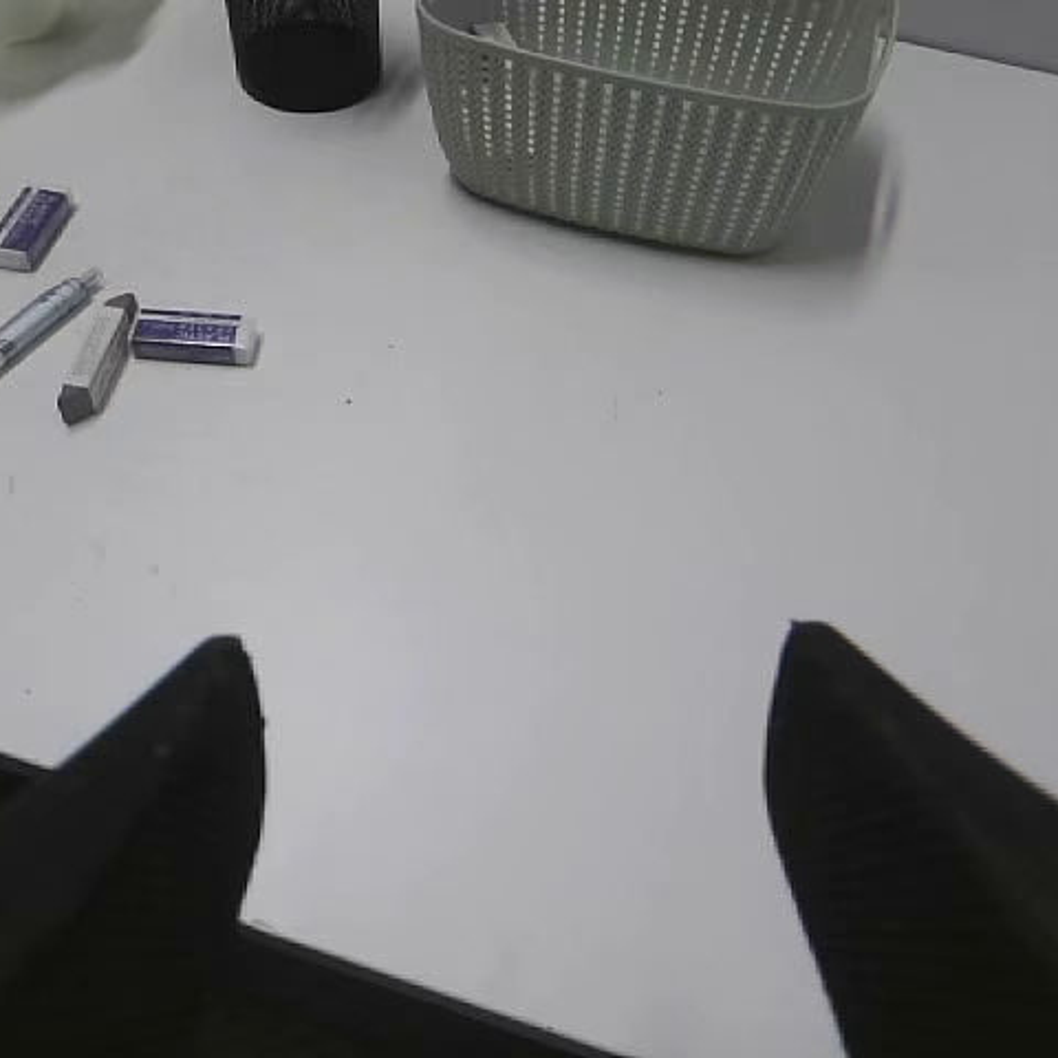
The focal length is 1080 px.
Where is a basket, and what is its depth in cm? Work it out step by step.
Pixel: (642, 135)
Endpoints: (435, 128), (860, 128)
Apparent size = 860 − 435 = 425 px
Real size ≈ 19.0 cm
Distance = focal length × real size ÷ apparent size = 1080 × 19.0 ÷ 425 = 48.3 cm
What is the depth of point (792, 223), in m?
0.506
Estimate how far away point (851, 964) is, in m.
0.099
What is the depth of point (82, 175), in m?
0.522
